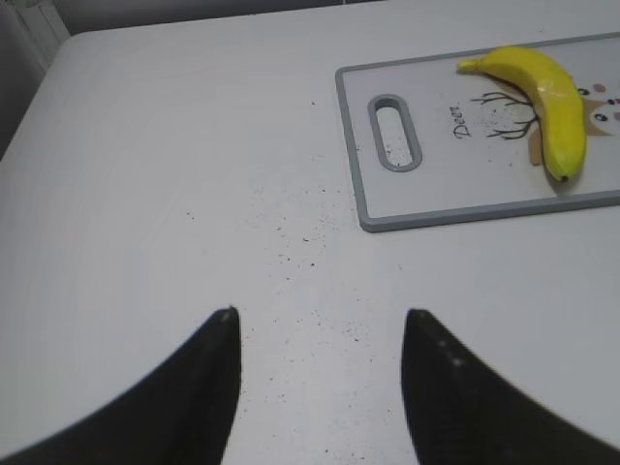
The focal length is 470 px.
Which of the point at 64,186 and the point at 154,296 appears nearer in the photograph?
the point at 154,296

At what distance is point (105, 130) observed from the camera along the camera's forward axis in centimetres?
51.6

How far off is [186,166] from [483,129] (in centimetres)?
29.0

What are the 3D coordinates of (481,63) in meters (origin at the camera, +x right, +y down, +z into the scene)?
(0.174, -0.159, 0.492)

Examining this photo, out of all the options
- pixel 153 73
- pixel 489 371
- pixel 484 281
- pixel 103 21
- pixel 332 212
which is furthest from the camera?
pixel 103 21

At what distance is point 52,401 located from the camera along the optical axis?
1.117 feet

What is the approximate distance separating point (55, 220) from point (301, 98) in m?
0.272

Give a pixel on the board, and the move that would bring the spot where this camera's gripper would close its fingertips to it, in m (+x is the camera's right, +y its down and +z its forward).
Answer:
(465,207), offset (0.126, -0.041, 0.280)

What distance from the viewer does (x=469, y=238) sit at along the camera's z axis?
39.1cm

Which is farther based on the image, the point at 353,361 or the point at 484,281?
the point at 484,281

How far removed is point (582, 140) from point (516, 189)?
65 mm

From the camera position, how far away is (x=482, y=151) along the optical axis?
438 mm

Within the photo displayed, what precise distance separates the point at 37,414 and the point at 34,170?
25.5 cm

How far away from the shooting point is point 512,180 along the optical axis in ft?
1.355

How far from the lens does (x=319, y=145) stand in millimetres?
472

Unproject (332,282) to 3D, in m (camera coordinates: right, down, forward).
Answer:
(0.016, 0.051, 0.378)

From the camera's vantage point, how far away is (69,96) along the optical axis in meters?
0.558

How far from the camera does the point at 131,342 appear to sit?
14.27 inches
